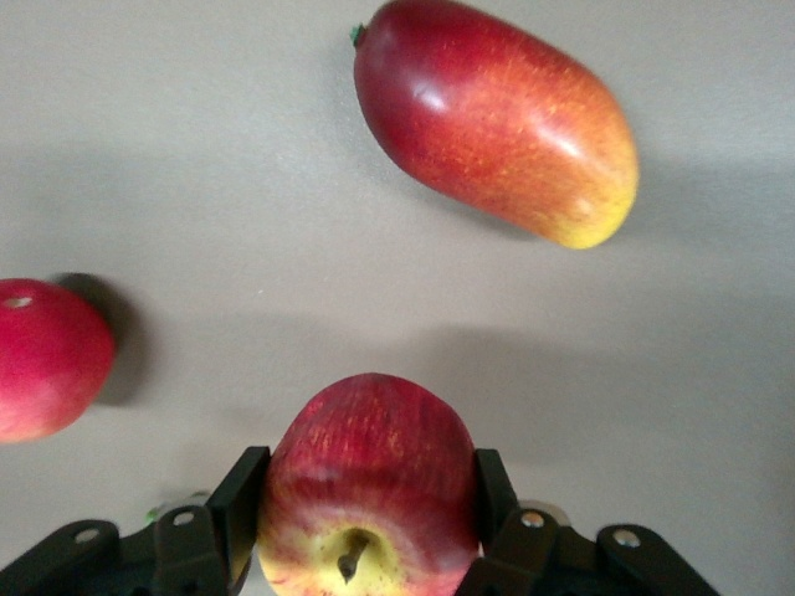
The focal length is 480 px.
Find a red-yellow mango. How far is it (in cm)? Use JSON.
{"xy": [497, 118], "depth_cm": 15.9}
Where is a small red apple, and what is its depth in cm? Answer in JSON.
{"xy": [369, 472], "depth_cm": 12.7}
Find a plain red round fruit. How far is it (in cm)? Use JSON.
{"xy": [44, 360], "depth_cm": 21.8}
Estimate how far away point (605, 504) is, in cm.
25.4
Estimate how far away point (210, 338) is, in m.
0.262
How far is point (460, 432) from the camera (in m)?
0.152
